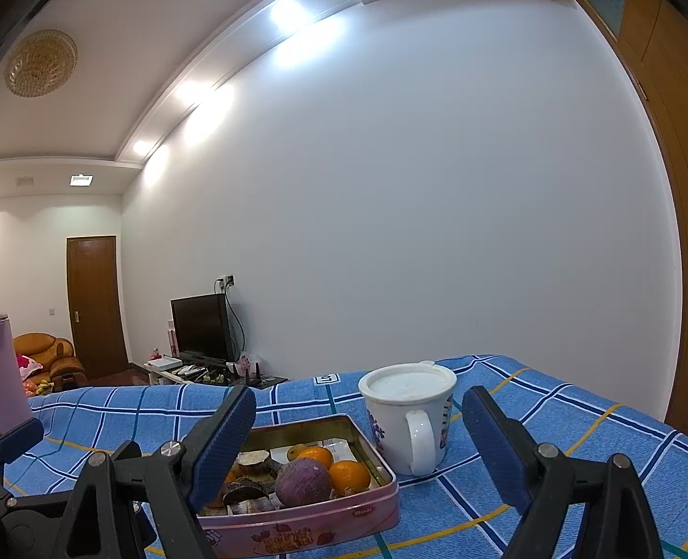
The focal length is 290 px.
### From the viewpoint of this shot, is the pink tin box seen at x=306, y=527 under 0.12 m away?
No.

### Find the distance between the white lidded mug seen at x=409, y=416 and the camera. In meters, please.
Approx. 0.231 m.

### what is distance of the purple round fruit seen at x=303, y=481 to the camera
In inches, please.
Approx. 7.7 in.

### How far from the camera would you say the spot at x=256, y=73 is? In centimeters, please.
Approx. 177.9 cm.

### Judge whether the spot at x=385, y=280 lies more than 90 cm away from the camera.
Yes.

